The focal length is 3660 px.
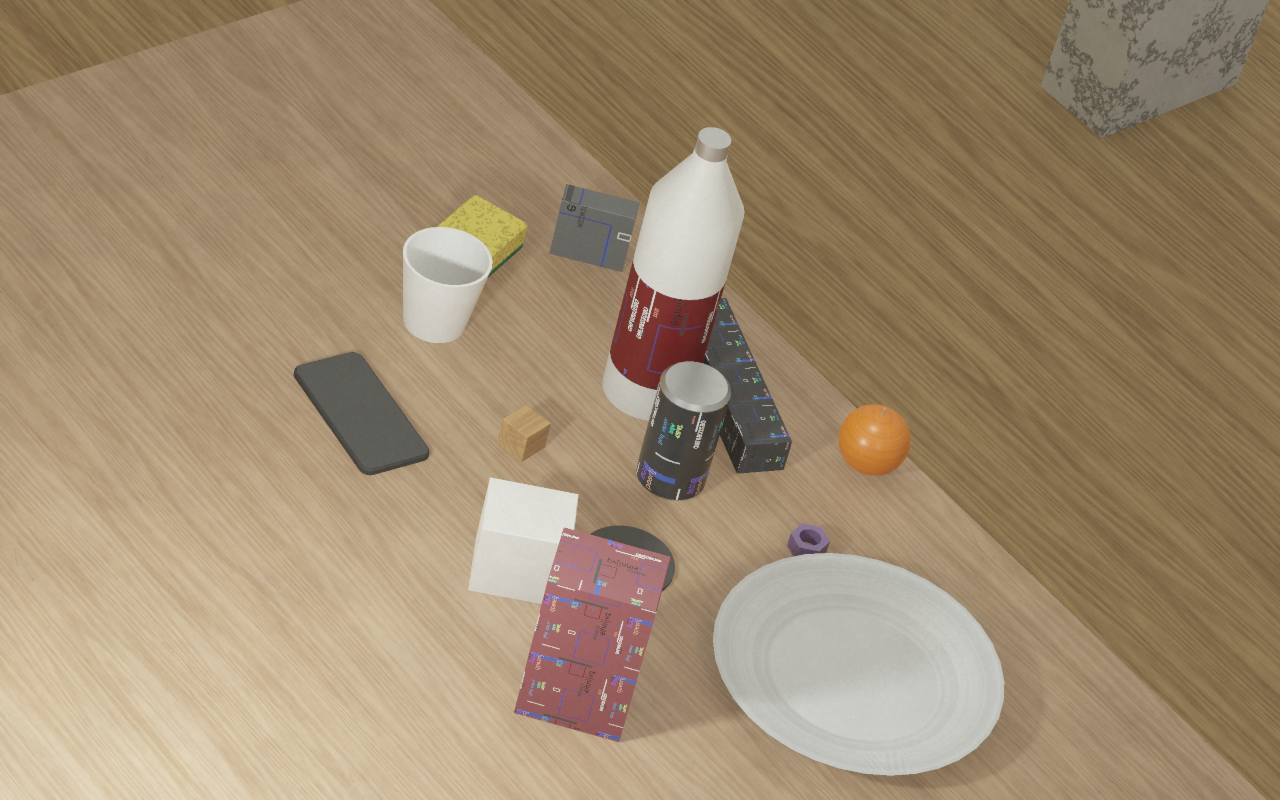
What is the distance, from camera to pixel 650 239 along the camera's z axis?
3.330 metres

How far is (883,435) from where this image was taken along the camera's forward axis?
3416mm

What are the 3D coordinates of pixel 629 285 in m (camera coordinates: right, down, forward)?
(-0.010, -0.106, 3.386)

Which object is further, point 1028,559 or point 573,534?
point 1028,559

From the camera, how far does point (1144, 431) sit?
4.973m

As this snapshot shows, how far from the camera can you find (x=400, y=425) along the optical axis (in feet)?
11.061

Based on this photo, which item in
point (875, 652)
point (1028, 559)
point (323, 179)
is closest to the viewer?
point (875, 652)

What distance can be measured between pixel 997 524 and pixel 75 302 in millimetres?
1704

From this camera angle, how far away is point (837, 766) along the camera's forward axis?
10.327 feet

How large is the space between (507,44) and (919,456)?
94.6cm

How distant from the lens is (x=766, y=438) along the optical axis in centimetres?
341.0

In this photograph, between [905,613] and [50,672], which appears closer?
[50,672]

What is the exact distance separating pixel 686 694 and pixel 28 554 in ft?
1.919

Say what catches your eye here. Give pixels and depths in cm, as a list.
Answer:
- box (591, 634): 307.0 cm
- phone (361, 413): 337.3 cm

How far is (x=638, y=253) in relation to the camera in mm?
3358

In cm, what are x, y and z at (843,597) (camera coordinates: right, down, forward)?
(18.4, 17.9, 332.0)

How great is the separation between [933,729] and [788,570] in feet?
0.676

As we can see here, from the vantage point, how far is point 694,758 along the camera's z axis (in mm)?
3153
